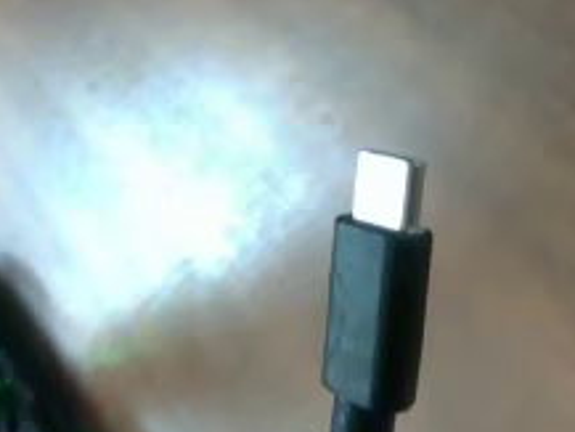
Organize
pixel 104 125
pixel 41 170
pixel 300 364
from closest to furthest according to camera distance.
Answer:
pixel 300 364 → pixel 104 125 → pixel 41 170

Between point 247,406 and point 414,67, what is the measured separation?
189mm

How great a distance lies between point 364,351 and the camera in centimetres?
8.9

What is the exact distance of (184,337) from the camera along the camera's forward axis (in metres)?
0.467

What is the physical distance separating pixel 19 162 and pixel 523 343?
36.9 cm

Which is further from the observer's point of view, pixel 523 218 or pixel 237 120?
pixel 237 120

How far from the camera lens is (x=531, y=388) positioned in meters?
0.327

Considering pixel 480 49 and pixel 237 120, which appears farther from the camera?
pixel 237 120

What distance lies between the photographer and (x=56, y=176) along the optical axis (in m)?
0.545

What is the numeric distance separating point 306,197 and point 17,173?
0.829 ft

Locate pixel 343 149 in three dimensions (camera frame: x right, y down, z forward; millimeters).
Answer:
(26, -30, 388)

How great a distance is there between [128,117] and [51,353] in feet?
0.533

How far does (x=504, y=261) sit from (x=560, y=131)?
0.056 metres

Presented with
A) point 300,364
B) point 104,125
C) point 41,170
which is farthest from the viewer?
point 41,170

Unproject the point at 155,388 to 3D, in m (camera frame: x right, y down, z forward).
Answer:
(-0.071, 0.094, 0.484)

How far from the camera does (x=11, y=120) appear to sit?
0.581 m

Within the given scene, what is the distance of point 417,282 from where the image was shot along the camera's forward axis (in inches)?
3.52

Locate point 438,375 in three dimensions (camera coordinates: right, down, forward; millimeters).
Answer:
(63, 66, 356)

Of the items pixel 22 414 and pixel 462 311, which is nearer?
pixel 462 311

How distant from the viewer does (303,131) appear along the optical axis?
0.404 metres

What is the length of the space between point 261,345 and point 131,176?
13.2 centimetres

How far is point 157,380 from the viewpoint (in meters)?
0.482

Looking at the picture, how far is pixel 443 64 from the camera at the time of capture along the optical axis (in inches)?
13.75
